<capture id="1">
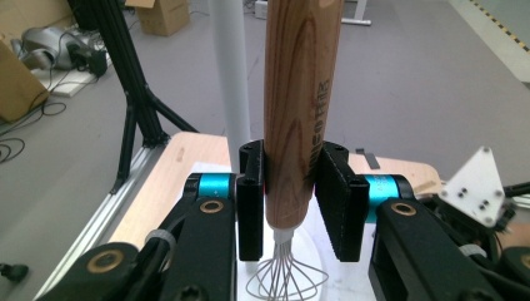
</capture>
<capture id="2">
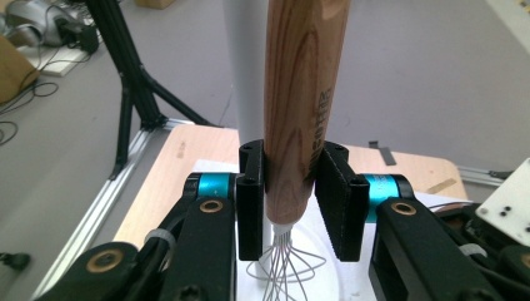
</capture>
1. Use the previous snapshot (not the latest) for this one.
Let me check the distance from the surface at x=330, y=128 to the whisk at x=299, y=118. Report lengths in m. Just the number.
1.58
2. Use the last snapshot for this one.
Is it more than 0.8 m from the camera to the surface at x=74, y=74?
Yes.
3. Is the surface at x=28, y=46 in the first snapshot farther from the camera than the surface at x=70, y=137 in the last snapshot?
Yes.
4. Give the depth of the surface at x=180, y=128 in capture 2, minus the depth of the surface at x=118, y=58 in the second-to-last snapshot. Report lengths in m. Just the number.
-0.52
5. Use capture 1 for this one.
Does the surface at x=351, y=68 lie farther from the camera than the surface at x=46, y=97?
Yes.
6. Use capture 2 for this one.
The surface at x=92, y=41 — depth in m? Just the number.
1.77
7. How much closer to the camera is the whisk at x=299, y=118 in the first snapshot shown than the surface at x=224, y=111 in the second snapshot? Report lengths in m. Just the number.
1.43
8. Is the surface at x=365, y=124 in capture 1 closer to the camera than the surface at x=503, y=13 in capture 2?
Yes.
